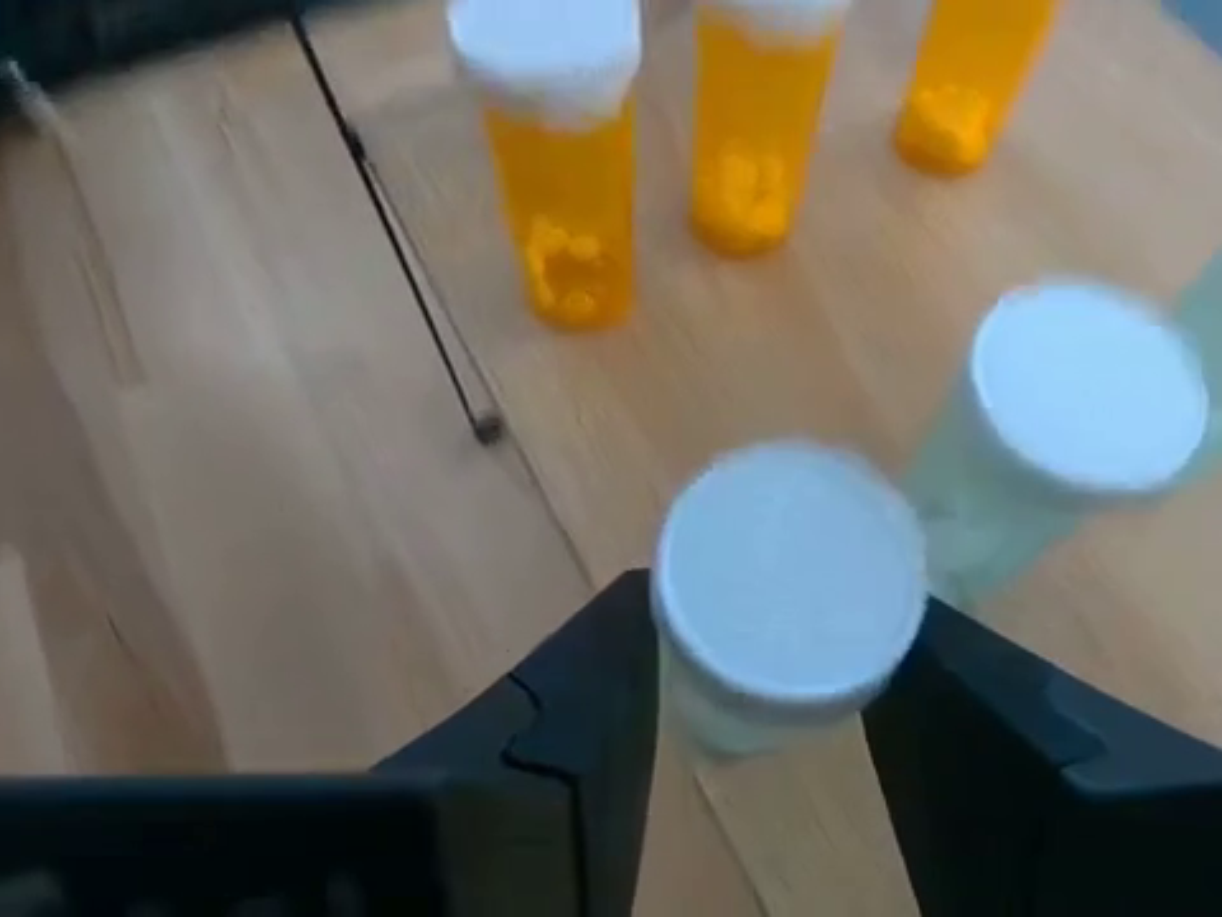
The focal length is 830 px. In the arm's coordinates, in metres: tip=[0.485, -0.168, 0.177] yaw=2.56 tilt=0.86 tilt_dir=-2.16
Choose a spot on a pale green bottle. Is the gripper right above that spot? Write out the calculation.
Pale green bottle: pixel (787, 599)
Going straight down, the gripper lands at: (768, 600)
Gap right in the image ≈ -0.002 m
Gap up in the image ≈ -0.011 m
Image right, in the arm's axes = (cos(yaw), sin(yaw)) = (cos(2.56), sin(2.56)) = (-0.836, 0.549)
Image up, in the arm's axes = (-sin(yaw), cos(yaw)) = (-0.549, -0.836)
Move = gap right × image right + gap up × image up = -0.002 × (-0.836, 0.549) + (-0.011) × (-0.549, -0.836) = (0.008, 0.008) m
Target = tip + move = (0.485, -0.168) + (0.008, 0.008) = (0.493, -0.160) m
Distance to move = √(0.008² + 0.008²) = 0.011 m
Lined up (within 0.02 m)? 0.011 < 0.02, so yes
